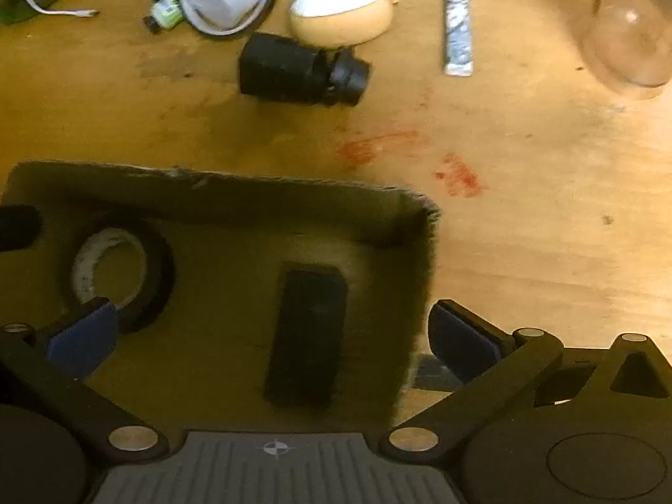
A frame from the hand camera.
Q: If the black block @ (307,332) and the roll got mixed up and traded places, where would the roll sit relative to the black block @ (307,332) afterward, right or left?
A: right
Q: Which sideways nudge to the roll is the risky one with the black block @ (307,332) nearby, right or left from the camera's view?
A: right
